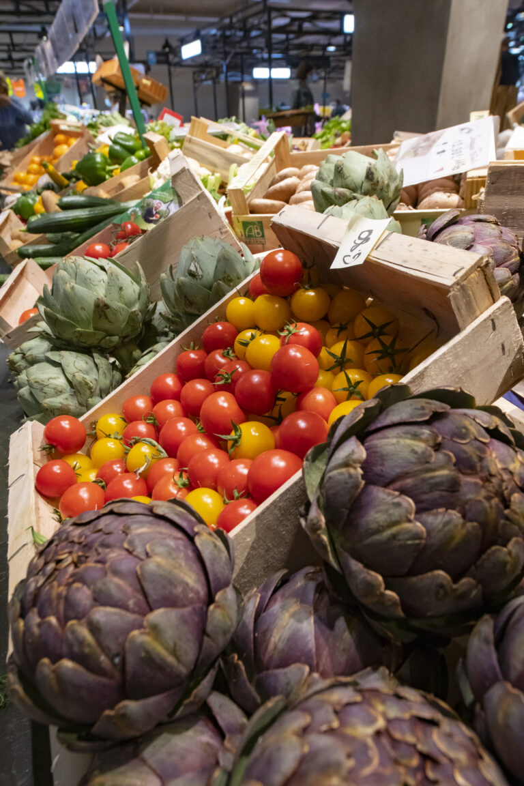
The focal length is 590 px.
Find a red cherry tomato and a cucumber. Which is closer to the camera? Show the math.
Red cherry tomato: pixel (271, 472), depth ≈ 39.8 cm
Cucumber: pixel (77, 217), depth ≈ 114.5 cm
Depths: 39.8 < 114.5
Answer: red cherry tomato
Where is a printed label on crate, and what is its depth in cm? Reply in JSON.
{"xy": [447, 151], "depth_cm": 82.2}
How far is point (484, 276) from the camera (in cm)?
38.8
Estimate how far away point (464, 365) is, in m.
0.398
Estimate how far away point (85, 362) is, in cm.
65.7
